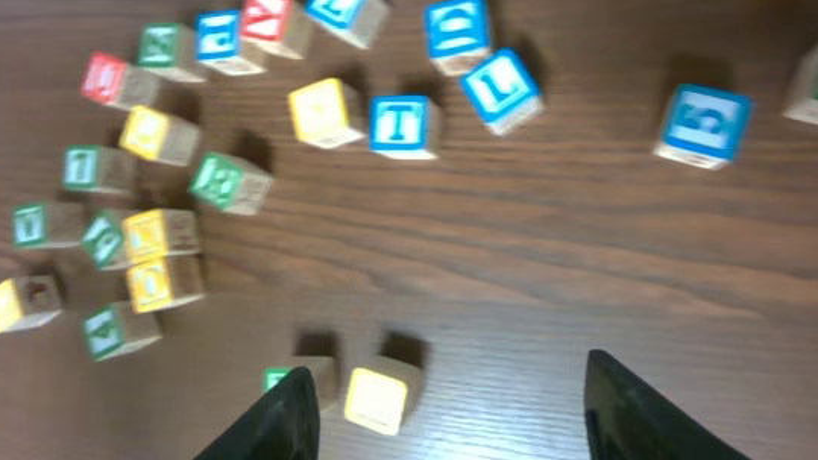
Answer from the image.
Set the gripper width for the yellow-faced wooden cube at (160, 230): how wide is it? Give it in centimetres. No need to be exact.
3 cm
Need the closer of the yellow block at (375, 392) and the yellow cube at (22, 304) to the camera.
the yellow block
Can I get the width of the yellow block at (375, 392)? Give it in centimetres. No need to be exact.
3 cm
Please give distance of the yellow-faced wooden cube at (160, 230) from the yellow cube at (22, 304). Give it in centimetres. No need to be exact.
14 cm
